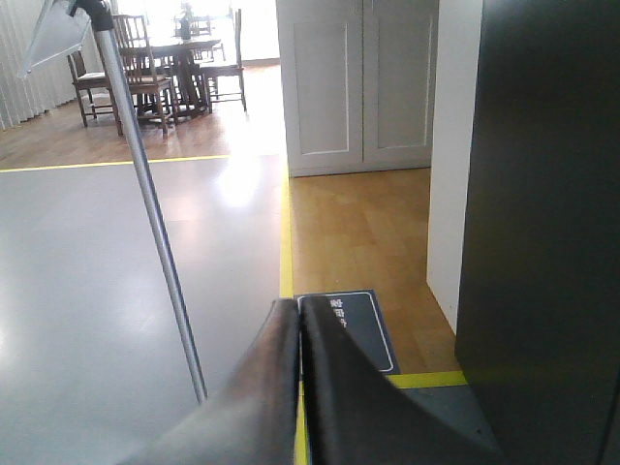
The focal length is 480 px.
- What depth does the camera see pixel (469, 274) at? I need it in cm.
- 118.6 cm.
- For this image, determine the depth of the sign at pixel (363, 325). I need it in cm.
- 158.8 cm.
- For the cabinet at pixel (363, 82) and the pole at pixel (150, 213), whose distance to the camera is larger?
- The cabinet.
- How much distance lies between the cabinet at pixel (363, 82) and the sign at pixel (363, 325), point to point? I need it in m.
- 1.492 m.
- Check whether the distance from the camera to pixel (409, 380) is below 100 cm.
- No.
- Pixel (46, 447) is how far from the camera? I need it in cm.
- 120.1 cm.
